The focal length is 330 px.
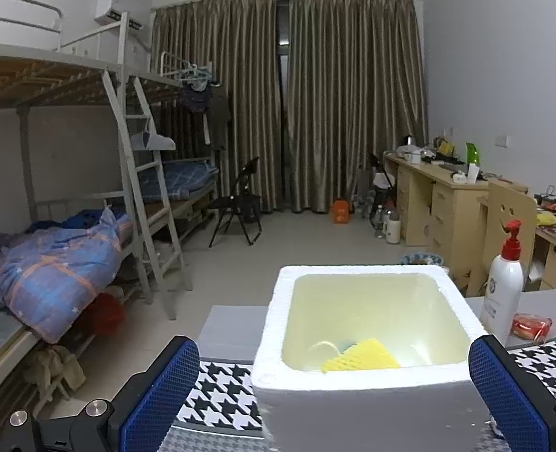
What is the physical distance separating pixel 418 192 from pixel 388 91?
1.63m

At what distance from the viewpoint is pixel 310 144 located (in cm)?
370.6

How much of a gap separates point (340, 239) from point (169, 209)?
1624mm

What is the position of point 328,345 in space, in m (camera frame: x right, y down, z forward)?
(0.054, 0.135, 0.351)

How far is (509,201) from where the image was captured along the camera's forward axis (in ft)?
3.46

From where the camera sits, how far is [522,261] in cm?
98.6

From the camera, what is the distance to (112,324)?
1.56 metres

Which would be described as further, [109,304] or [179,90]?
[179,90]

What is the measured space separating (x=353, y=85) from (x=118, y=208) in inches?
112.93

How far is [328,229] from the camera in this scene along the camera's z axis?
3302 millimetres

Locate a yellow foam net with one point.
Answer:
(358, 354)

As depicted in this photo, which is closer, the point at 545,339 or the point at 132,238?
the point at 545,339

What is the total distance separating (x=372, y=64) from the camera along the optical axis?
3.39 metres

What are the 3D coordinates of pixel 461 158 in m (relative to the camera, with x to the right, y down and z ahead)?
(1.662, -0.649, 2.619)

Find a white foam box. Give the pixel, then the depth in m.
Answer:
[363,404], 0.177 m

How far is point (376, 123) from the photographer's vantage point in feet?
11.77

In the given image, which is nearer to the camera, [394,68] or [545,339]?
[545,339]

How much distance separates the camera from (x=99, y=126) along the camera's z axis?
2806 mm

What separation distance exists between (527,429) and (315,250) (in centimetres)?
275.7
